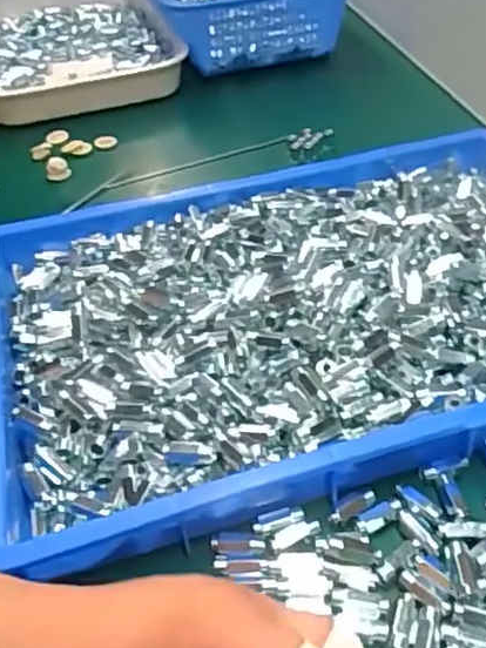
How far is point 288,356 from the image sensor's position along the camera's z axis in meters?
0.418

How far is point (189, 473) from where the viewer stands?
1.259ft

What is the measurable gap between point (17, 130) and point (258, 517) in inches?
21.91

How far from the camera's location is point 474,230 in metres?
0.485

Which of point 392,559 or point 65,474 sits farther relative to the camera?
point 65,474

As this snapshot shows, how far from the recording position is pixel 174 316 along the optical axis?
461mm

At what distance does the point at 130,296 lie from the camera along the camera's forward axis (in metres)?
0.470

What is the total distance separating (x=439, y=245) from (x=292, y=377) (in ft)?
0.524

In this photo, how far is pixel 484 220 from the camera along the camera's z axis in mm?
488

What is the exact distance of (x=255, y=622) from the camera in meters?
0.239

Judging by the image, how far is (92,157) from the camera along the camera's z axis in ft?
2.368

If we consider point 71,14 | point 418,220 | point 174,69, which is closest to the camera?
point 418,220

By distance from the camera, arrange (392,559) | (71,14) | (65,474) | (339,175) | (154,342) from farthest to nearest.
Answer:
1. (71,14)
2. (339,175)
3. (154,342)
4. (65,474)
5. (392,559)

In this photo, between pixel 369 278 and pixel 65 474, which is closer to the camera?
pixel 65 474

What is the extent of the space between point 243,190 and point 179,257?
9.4 centimetres

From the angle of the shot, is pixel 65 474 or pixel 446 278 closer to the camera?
pixel 65 474

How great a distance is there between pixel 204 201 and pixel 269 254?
3.81 inches

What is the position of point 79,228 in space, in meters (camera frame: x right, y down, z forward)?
(-0.122, -0.072, 0.546)

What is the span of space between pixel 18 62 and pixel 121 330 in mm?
541

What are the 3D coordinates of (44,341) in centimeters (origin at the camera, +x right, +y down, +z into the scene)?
(-12.5, 1.1, 46.1)

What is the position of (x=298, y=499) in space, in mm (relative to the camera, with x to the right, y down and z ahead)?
(30, 94, 379)

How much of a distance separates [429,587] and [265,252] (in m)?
0.247

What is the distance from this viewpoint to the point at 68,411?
42.2 centimetres
